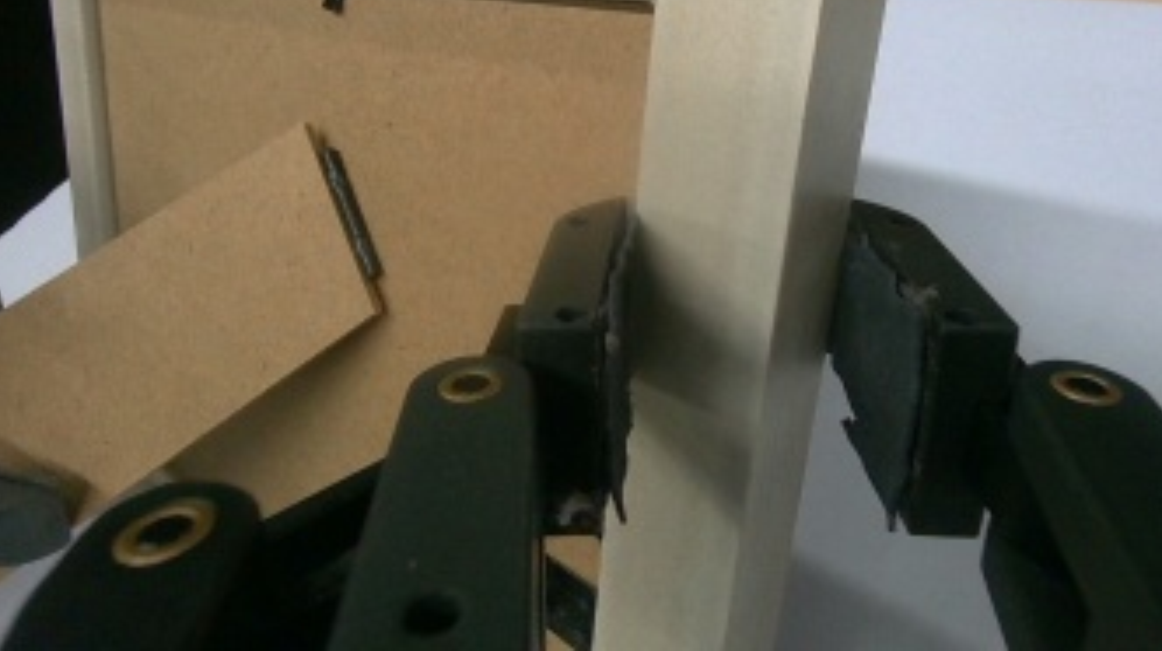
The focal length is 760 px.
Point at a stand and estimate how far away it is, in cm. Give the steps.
Pixel: (141, 320)
Edges: (99, 251), (211, 429)
Apparent size = √((211 − 99)² + (429 − 251)²) = 210 px
True size ≈ 4.9 cm
Depth = focal length × true size / apparent size = 760 × 4.9 / 210 = 17.7 cm
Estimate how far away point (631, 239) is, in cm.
9.8
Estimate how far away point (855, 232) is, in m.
0.10
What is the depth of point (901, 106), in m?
0.26
